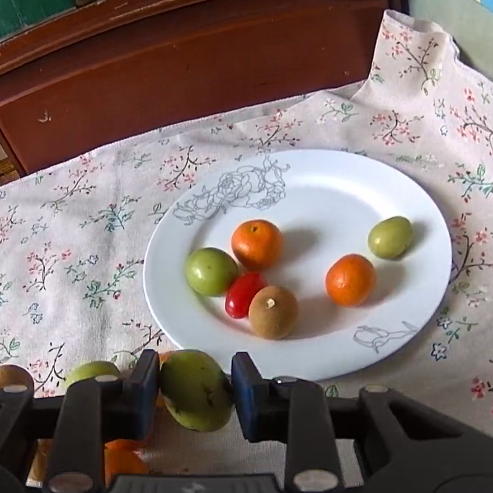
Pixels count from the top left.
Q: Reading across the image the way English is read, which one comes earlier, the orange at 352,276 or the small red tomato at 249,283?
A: the small red tomato
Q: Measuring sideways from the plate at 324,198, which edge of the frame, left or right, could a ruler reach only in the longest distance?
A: left
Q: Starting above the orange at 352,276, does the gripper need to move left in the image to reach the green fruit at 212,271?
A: yes
